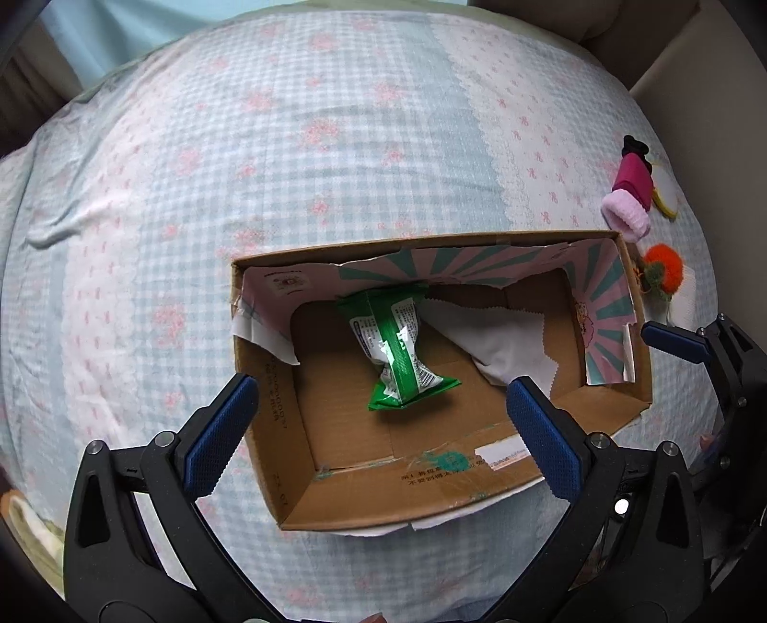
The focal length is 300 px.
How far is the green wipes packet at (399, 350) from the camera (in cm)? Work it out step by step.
Real span ≈ 9.3 cm
Opposite edges: (379, 289), (416, 401)
Apparent span = √((416 - 379)² + (401 - 289)²) = 118 px
Depth = focal length · real span / apparent span = 300 · 9.3 / 118 = 23.6 cm
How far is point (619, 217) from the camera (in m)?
0.292
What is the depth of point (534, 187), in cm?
31.1
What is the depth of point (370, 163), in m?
0.295
